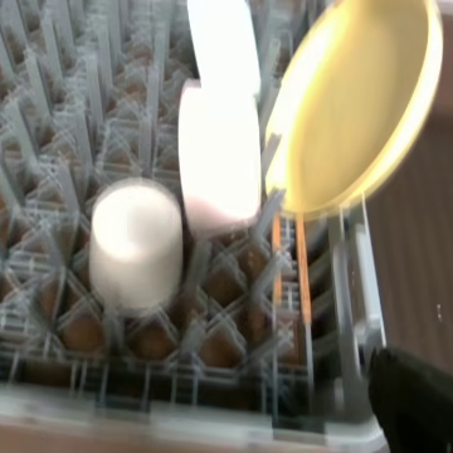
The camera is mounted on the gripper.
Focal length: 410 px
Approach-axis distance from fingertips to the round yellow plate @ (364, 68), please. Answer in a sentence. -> Looking down the gripper's axis, the fingertips are behind the round yellow plate @ (364, 68) by 27.0 centimetres.
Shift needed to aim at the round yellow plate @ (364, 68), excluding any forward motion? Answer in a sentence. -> The lateral and vertical move bringing the gripper in line with the round yellow plate @ (364, 68) is 15.3 centimetres right and 4.3 centimetres up.
